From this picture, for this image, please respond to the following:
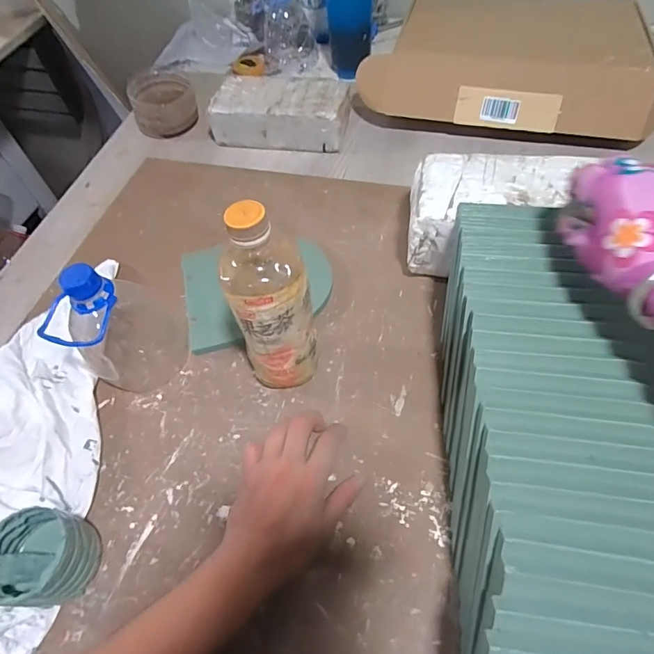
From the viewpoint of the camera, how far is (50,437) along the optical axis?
0.40 metres

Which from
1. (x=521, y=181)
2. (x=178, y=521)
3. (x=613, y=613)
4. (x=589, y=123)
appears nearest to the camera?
(x=613, y=613)

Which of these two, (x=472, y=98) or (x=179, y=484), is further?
(x=472, y=98)

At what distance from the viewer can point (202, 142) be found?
0.71 meters

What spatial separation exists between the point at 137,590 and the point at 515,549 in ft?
0.98

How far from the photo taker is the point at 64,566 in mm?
323

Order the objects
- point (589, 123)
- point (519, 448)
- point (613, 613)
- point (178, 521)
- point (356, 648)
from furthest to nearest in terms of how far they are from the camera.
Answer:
point (589, 123) → point (178, 521) → point (356, 648) → point (519, 448) → point (613, 613)

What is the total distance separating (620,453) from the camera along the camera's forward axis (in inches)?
11.35

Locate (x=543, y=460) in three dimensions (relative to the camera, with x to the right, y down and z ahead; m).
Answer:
(0.143, 0.088, 0.288)

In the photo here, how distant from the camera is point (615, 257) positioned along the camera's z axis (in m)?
0.29

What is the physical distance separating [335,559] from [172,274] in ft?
1.26

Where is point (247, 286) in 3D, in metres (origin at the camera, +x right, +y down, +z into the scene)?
(-0.061, -0.031, 0.331)

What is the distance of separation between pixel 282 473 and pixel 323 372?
12.4 cm

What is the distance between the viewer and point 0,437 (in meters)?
0.41

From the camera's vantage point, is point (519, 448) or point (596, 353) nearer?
point (519, 448)

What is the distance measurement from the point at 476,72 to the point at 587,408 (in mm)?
532

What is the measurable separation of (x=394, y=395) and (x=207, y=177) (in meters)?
0.43

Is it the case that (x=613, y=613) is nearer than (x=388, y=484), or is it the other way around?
(x=613, y=613)

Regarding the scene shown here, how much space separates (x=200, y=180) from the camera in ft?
2.09

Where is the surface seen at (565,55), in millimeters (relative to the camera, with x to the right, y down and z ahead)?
(331, -377, 605)

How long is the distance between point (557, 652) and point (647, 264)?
0.760 ft

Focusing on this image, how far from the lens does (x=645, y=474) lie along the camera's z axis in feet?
0.92

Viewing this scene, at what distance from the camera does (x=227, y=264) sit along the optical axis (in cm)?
33.2
